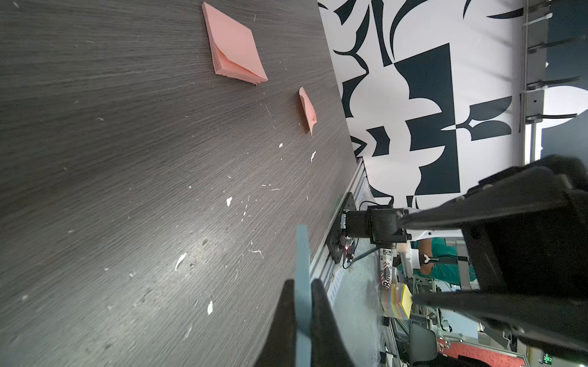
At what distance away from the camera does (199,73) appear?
229mm

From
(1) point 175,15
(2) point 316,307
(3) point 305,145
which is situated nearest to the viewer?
(2) point 316,307

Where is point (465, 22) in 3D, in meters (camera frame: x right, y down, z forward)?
(0.406, -0.353, 0.501)

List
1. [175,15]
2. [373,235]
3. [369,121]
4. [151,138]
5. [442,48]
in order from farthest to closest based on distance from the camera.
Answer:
1. [369,121]
2. [442,48]
3. [373,235]
4. [175,15]
5. [151,138]

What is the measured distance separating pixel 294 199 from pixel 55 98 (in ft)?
0.940

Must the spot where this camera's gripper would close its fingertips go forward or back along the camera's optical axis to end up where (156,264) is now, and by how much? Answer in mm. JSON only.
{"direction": "forward", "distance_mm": 79}

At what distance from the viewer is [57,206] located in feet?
0.430

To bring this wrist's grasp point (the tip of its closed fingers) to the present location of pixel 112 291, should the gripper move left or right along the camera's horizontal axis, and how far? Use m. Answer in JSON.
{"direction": "left", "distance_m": 0.136}

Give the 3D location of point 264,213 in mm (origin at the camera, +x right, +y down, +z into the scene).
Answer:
(-50, 50, 294)

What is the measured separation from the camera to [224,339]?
220 millimetres

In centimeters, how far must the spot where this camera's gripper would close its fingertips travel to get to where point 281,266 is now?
23.4

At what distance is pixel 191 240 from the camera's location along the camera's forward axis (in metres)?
0.201

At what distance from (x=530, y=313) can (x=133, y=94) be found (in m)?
0.284

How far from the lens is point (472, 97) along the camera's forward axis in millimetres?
553

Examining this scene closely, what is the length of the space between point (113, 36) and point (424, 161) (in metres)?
0.759

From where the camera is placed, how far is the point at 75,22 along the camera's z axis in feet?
0.482

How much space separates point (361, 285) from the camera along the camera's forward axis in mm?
598

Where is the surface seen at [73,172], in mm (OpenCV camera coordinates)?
(-152, -2, 138)

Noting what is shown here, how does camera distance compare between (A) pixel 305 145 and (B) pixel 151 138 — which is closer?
(B) pixel 151 138

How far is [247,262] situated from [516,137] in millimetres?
736

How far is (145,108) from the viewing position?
0.586 feet

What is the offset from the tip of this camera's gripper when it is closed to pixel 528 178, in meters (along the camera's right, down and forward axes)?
(0.122, -0.049, 0.014)

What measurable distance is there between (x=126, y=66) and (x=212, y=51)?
0.096m

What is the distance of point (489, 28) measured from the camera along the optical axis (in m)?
0.488

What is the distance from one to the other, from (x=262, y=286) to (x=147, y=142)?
0.209 metres

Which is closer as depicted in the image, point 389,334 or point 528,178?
point 528,178

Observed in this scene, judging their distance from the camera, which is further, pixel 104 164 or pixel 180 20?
pixel 180 20
